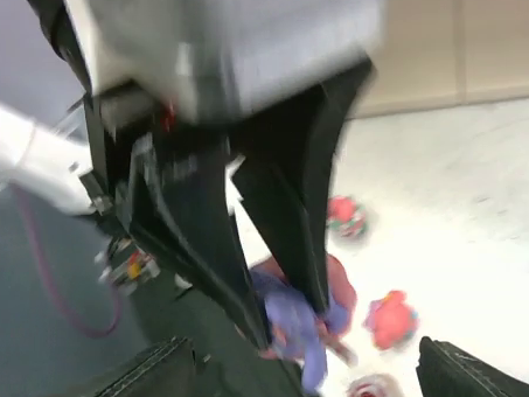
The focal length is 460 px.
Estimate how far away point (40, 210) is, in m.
0.69
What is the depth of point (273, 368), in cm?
51.6
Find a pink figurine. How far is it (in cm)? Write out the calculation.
Position in the image: (391, 320)
Endpoints: (372, 331), (411, 308)
Span in the image = sqrt((411 - 372)**2 + (331 - 308)**2) = 45 px
Physical span ~ 4.5 cm
Distance = focal length * physical span / span in the image = 460 * 4.5 / 45 = 46.0 cm
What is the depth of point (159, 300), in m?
0.58
